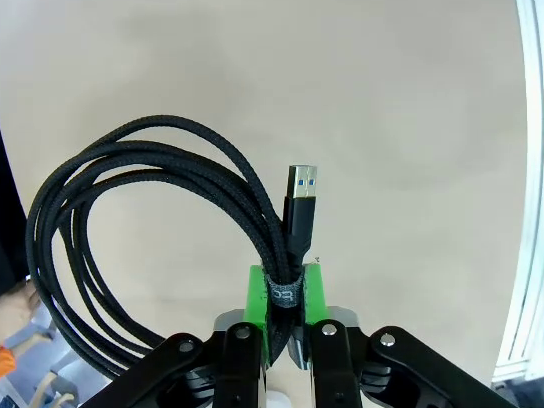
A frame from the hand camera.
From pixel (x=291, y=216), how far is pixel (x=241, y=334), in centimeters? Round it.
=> ~5 centimeters
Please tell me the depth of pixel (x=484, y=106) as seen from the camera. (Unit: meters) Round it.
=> ~0.28 meters
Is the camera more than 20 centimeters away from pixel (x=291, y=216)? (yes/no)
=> No
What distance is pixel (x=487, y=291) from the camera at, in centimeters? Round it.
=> ~34 centimeters
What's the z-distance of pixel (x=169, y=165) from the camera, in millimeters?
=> ~128 millimeters
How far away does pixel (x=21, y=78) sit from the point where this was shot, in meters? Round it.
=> ~0.35 meters
